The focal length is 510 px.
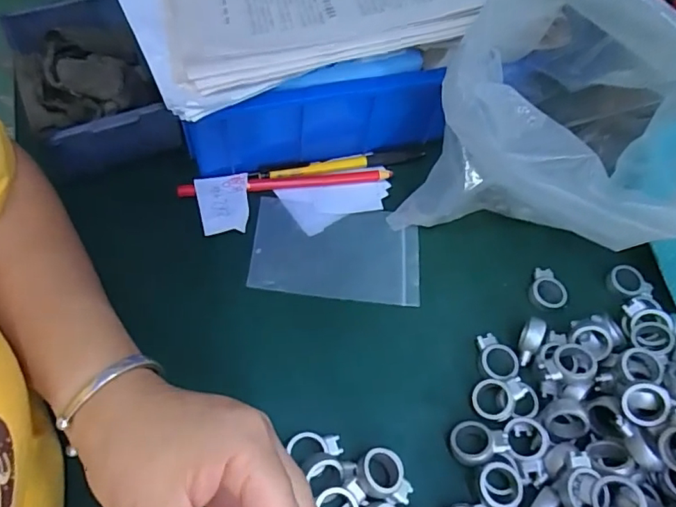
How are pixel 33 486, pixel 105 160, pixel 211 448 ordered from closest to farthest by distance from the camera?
pixel 211 448 → pixel 33 486 → pixel 105 160

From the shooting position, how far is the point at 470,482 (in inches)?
11.97

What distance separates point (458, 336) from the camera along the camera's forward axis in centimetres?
35.9

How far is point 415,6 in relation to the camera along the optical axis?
33.6 cm

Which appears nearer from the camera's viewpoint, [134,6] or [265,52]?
[265,52]

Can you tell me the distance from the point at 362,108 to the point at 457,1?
0.093 meters

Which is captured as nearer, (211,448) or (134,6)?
(211,448)

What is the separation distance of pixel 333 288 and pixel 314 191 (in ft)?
0.287

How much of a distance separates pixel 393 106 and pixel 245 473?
0.277m

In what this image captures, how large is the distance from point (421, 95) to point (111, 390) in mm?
283

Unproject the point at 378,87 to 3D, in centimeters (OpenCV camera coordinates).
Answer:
(2.8, -11.6, 35.3)

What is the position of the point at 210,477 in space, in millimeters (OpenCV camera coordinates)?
(-51, 89, 201)

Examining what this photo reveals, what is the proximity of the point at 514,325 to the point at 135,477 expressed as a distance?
26.6 centimetres

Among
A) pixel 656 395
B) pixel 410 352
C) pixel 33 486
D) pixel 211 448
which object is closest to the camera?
pixel 211 448

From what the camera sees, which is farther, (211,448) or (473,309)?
(473,309)

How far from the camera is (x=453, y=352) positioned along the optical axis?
0.355m

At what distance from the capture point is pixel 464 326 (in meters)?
0.363

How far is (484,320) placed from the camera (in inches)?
14.37

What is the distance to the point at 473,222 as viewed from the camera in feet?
1.339

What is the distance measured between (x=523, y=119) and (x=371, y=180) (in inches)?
6.30

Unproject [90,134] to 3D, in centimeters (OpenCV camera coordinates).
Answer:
(-17.4, -8.4, 35.6)

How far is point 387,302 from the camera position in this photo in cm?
36.4

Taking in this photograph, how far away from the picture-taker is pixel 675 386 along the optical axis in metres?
0.300
